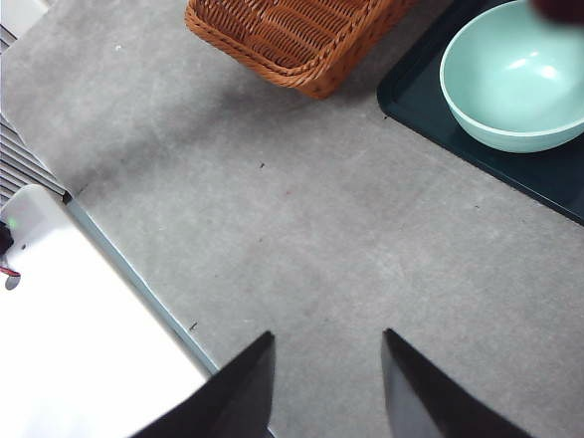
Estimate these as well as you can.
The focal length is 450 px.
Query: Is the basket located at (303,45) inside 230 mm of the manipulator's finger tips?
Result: No
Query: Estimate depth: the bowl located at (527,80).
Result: 365 mm from the camera.
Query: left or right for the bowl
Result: Right, as far as I can tell.
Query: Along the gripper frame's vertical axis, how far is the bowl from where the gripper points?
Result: Roughly 59 mm up.
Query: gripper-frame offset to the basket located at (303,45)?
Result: Move 23 mm left, 89 mm up and 389 mm forward.
